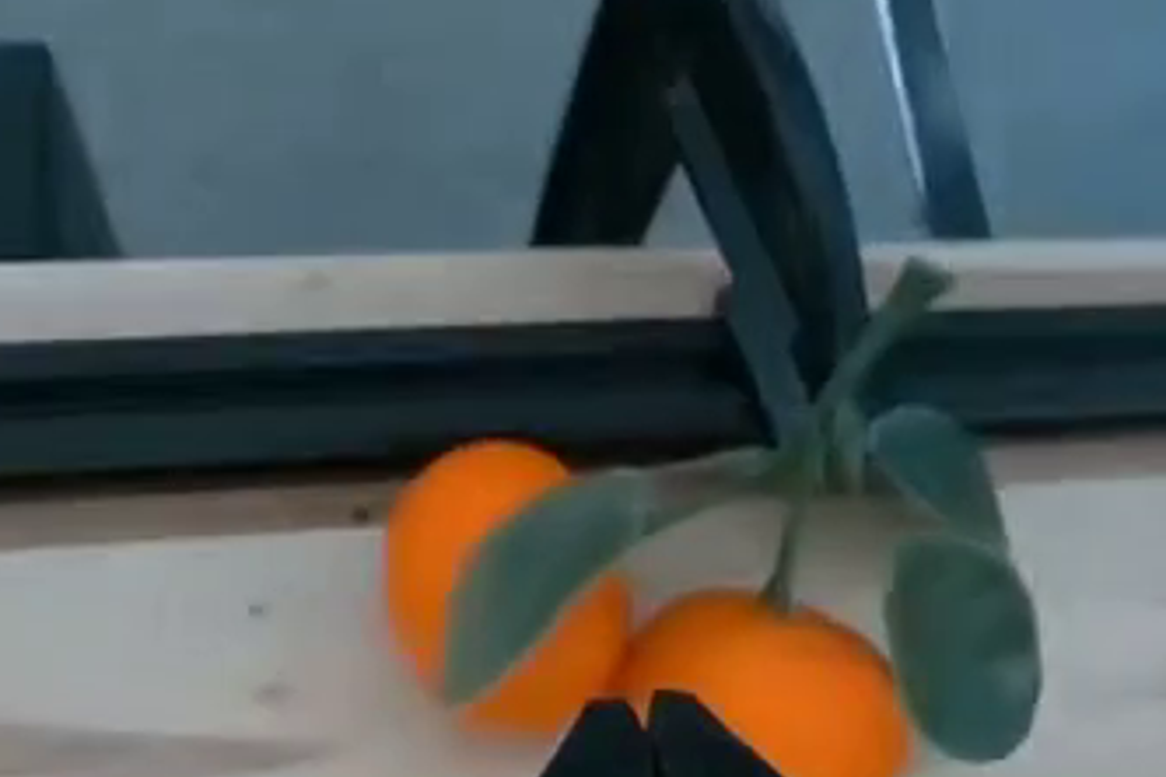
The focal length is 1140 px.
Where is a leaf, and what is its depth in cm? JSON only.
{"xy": [964, 621], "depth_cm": 17.0}
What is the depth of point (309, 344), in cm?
18.9
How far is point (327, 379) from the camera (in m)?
0.190
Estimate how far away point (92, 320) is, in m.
0.192
